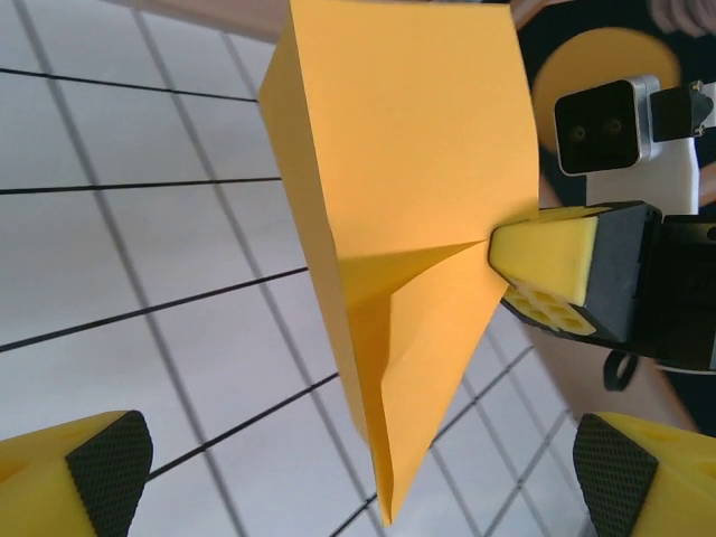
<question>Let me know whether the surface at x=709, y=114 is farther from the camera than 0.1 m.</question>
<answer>Yep.</answer>
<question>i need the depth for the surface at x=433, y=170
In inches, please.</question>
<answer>6.4</answer>
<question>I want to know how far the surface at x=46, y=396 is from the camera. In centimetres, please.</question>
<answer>24.5</answer>
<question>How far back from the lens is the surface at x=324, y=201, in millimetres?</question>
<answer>151</answer>
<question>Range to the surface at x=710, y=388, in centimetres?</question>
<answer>59.2</answer>
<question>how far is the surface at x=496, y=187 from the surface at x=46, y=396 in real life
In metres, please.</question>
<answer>0.261</answer>
